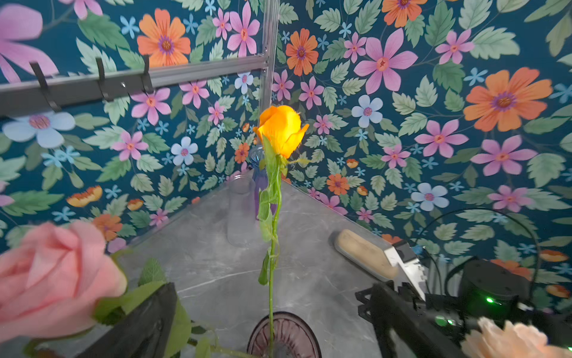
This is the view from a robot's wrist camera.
> Which way and how far, on each of its three axes, should the hand travel to reach the pink rose @ column 58, row 274? No need to be exact.
The arm brings its fingertips to the pink rose @ column 58, row 274 by translating the gripper 10 cm to the left, 1 cm up and 1 cm forward.
